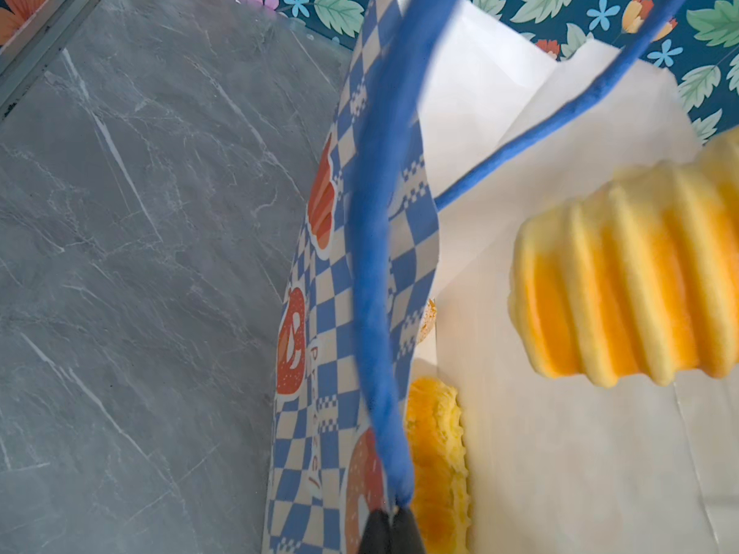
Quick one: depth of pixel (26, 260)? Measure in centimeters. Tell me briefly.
About 33.4 cm.
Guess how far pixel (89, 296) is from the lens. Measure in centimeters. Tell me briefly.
Around 33.6 cm.
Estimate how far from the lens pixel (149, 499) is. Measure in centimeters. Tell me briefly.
Maybe 29.4 cm.
